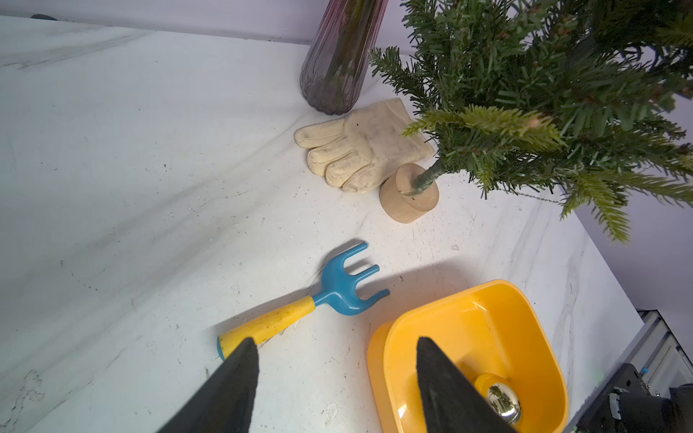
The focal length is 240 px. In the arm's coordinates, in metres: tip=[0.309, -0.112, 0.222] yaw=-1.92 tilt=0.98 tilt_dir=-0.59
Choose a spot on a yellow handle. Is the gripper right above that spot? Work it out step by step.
Yellow handle: pixel (273, 322)
Where the gripper would land: (279, 348)
Error right in the image ~ -0.012 m
Error up in the image ~ 0.022 m
Image right, in the arm's axes = (cos(yaw), sin(yaw)) = (cos(-1.92), sin(-1.92)) = (-0.342, -0.940)
Image up, in the arm's axes = (-sin(yaw), cos(yaw)) = (0.940, -0.342)
Move = error right * image right + error up * image up = -0.012 * (-0.342, -0.940) + 0.022 * (0.940, -0.342) = (0.025, 0.004) m
Target = tip + move = (0.309, -0.112) + (0.025, 0.004) = (0.334, -0.108) m
Distance to move = sqrt(0.025**2 + 0.004**2) = 0.025 m
Lined up (within 0.02 m)? 0.025 >= 0.02, so no
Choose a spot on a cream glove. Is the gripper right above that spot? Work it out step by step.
Cream glove: pixel (359, 146)
Where the gripper would land: (279, 348)
Error right in the image ~ 0.097 m
Error up in the image ~ 0.277 m
Image right, in the arm's axes = (cos(yaw), sin(yaw)) = (cos(-1.92), sin(-1.92)) = (-0.342, -0.940)
Image up, in the arm's axes = (-sin(yaw), cos(yaw)) = (0.940, -0.342)
Move = error right * image right + error up * image up = 0.097 * (-0.342, -0.940) + 0.277 * (0.940, -0.342) = (0.227, -0.186) m
Target = tip + move = (0.309, -0.112) + (0.227, -0.186) = (0.536, -0.298) m
Distance to move = sqrt(0.227**2 + (-0.186)**2) = 0.293 m
Lined up (within 0.02 m)? 0.293 >= 0.02, so no
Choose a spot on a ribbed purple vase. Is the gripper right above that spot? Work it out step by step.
Ribbed purple vase: pixel (333, 73)
Where the gripper would land: (279, 348)
Error right in the image ~ 0.031 m
Error up in the image ~ 0.339 m
Image right, in the arm's axes = (cos(yaw), sin(yaw)) = (cos(-1.92), sin(-1.92)) = (-0.342, -0.940)
Image up, in the arm's axes = (-sin(yaw), cos(yaw)) = (0.940, -0.342)
Move = error right * image right + error up * image up = 0.031 * (-0.342, -0.940) + 0.339 * (0.940, -0.342) = (0.308, -0.145) m
Target = tip + move = (0.309, -0.112) + (0.308, -0.145) = (0.617, -0.257) m
Distance to move = sqrt(0.308**2 + (-0.145)**2) = 0.340 m
Lined up (within 0.02 m)? 0.340 >= 0.02, so no
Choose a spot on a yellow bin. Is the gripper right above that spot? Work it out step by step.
Yellow bin: pixel (482, 323)
Where the gripper would land: (279, 348)
Error right in the image ~ 0.302 m
Error up in the image ~ 0.028 m
Image right, in the arm's axes = (cos(yaw), sin(yaw)) = (cos(-1.92), sin(-1.92)) = (-0.342, -0.940)
Image up, in the arm's axes = (-sin(yaw), cos(yaw)) = (0.940, -0.342)
Move = error right * image right + error up * image up = 0.302 * (-0.342, -0.940) + 0.028 * (0.940, -0.342) = (-0.077, -0.293) m
Target = tip + move = (0.309, -0.112) + (-0.077, -0.293) = (0.232, -0.405) m
Distance to move = sqrt((-0.077)**2 + (-0.293)**2) = 0.303 m
Lined up (within 0.02 m)? 0.303 >= 0.02, so no
